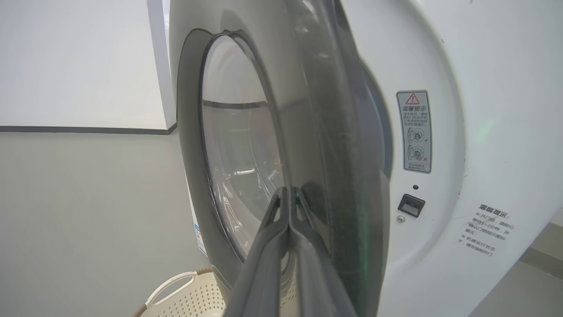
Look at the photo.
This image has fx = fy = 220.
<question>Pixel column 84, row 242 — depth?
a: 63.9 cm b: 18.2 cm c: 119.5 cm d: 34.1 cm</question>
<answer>a</answer>
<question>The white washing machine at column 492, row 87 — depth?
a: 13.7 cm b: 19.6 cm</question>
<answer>a</answer>
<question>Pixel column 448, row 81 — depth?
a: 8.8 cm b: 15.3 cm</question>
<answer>b</answer>
